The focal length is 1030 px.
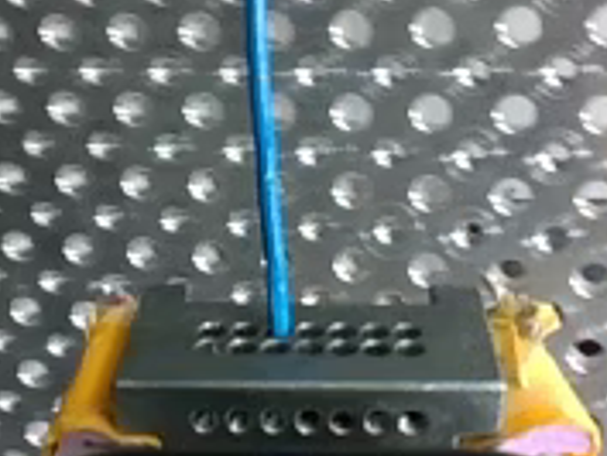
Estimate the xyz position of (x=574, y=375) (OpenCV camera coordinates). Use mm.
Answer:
(68, 37, 256)

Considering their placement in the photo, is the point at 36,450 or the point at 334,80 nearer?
the point at 334,80

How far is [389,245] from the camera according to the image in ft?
0.86

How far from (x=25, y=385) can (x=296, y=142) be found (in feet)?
0.39

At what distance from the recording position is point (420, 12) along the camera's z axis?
247 mm

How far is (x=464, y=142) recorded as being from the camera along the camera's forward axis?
0.25 m

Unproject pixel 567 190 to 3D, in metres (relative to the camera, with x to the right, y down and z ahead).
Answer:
(0.063, -0.009, 0.246)

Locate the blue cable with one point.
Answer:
(265, 77)

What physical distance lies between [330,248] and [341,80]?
4.3cm

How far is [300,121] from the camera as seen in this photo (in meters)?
0.26

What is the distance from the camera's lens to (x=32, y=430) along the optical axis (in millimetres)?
314

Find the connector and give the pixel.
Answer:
(303, 389)

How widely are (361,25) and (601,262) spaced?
0.08 m

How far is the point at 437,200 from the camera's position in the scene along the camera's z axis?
256 millimetres

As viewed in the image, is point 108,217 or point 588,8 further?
point 108,217

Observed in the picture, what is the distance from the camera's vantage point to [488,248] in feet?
0.84

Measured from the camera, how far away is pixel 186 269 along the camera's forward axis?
0.28m

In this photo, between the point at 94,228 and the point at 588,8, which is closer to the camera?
the point at 588,8
